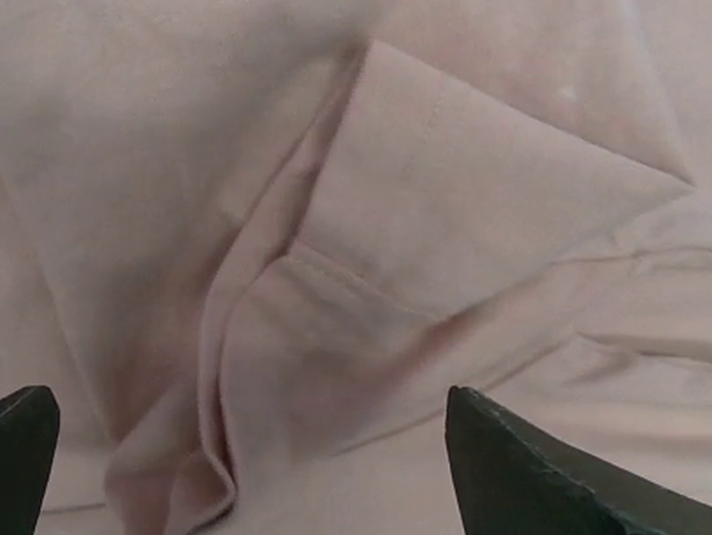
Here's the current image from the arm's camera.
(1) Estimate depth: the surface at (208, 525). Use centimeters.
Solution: around 14.5 centimeters
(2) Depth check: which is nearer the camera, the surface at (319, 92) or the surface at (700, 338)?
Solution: the surface at (319, 92)
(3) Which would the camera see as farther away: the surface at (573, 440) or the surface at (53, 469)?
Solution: the surface at (573, 440)
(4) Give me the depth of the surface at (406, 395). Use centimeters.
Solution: around 21.2 centimeters
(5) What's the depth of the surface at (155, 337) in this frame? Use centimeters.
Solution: around 18.7 centimeters
